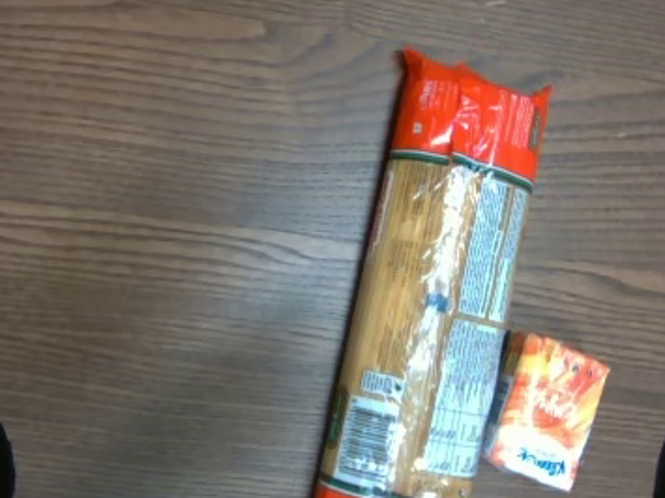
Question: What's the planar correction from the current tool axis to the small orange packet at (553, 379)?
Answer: Right by 12.5 cm; down by 14.3 cm.

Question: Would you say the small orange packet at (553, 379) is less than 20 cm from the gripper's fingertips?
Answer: No.

